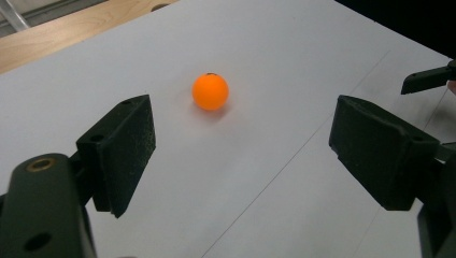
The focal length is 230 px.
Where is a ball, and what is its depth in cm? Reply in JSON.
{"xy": [210, 91], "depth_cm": 24.0}
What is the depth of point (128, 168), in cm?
8.1
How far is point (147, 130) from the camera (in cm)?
9.7
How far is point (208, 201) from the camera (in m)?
0.212
